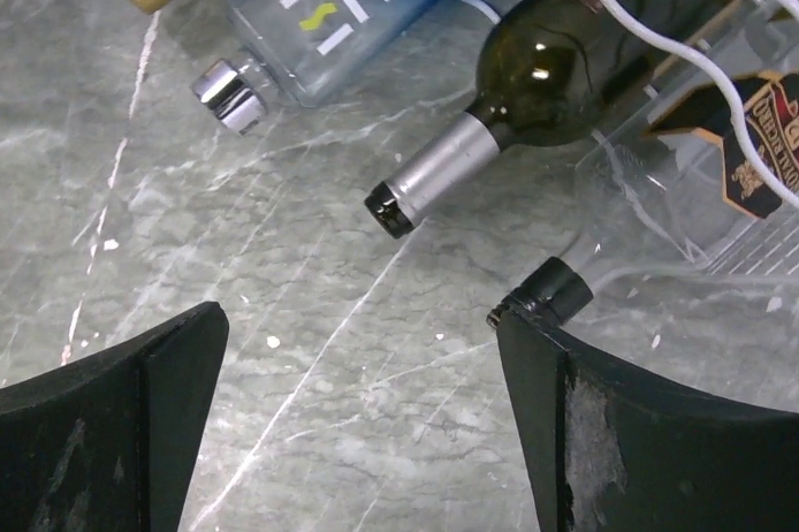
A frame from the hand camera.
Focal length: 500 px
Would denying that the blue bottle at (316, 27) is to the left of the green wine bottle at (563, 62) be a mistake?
Yes
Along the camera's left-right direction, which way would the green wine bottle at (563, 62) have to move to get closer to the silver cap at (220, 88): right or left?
Left
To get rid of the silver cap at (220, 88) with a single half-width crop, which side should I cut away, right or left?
Left
